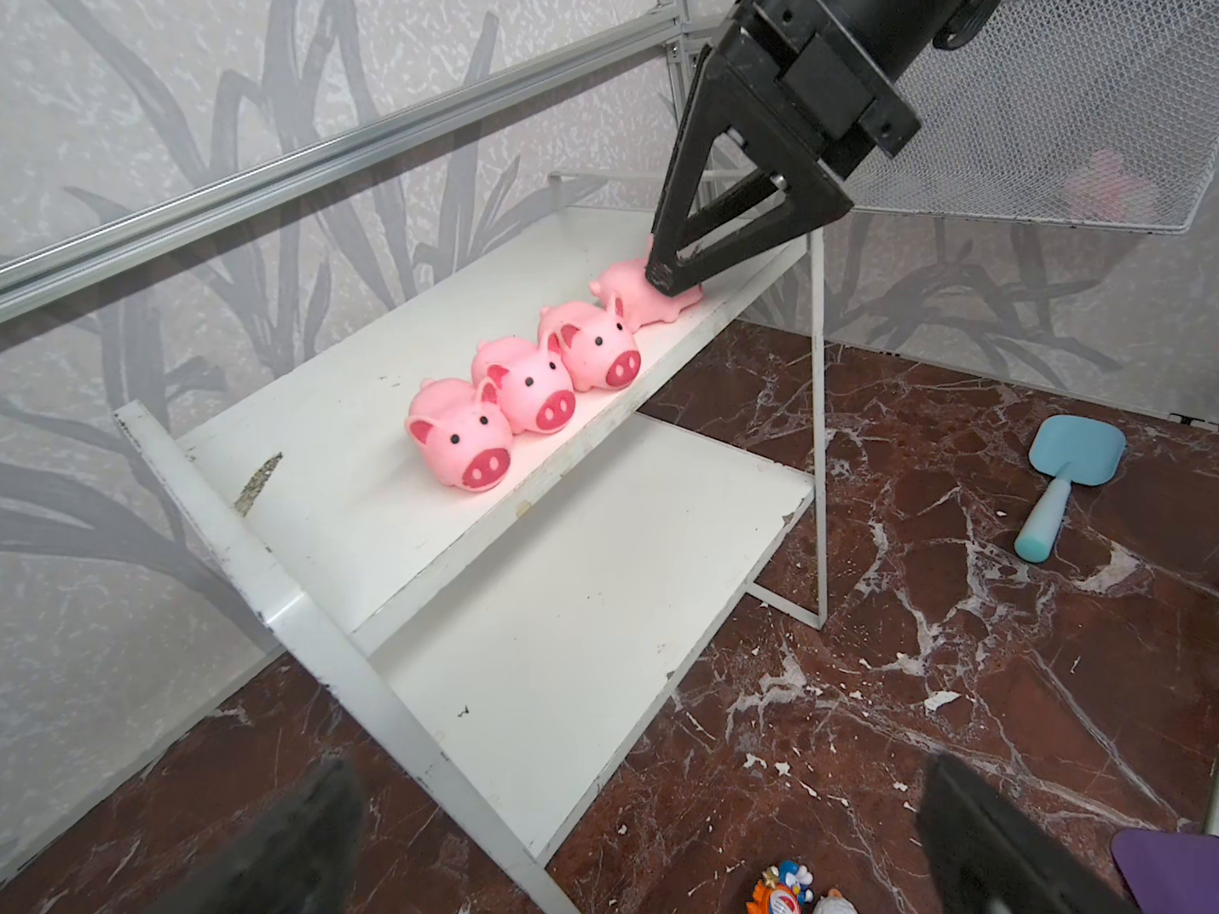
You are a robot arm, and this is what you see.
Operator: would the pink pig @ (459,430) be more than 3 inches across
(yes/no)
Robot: No
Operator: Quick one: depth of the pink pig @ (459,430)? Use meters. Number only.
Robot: 0.191
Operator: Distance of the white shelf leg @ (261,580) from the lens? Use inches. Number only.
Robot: 6.1
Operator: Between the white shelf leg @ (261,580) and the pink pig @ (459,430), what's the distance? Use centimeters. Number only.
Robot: 6.8
